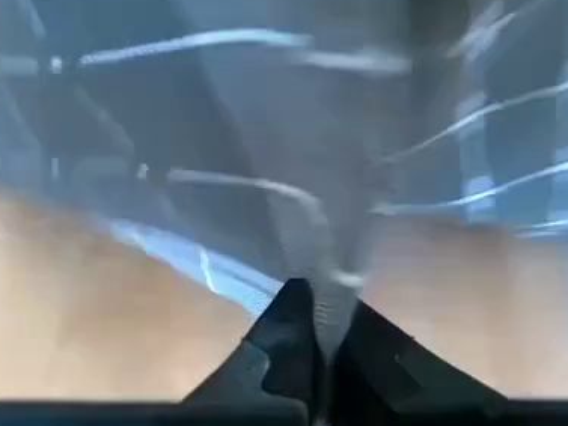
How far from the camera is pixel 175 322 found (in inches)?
8.34

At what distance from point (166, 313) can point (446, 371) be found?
16.5cm

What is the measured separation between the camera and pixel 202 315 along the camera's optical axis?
0.22m

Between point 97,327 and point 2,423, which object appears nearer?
point 2,423

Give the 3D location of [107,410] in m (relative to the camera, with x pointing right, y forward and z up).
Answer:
(-0.013, 0.034, -0.014)

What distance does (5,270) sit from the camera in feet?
0.66

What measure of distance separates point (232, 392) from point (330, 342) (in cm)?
2.8

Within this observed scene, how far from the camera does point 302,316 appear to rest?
0.08 meters

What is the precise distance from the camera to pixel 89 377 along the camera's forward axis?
191 mm

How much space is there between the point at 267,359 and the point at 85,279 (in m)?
0.17

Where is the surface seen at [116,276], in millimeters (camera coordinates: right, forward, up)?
(-75, 214, -28)

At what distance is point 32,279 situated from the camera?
203 mm

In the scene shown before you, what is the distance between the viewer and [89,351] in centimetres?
19.6

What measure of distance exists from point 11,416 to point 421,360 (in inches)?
2.09

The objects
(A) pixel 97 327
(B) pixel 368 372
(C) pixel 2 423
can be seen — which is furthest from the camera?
(A) pixel 97 327

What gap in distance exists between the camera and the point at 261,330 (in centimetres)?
7.7

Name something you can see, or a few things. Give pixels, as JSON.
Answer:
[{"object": "towel", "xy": [255, 119]}]

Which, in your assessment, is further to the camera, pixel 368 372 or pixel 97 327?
pixel 97 327
